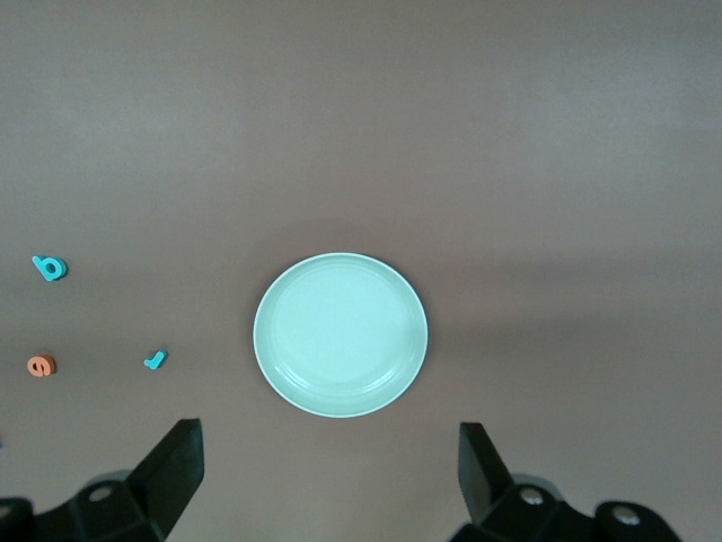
How much farther forward along the gripper's pointing direction is the round mint-green plate at (x=340, y=328) than the fingertips, in cm?
Answer:
34.8 cm
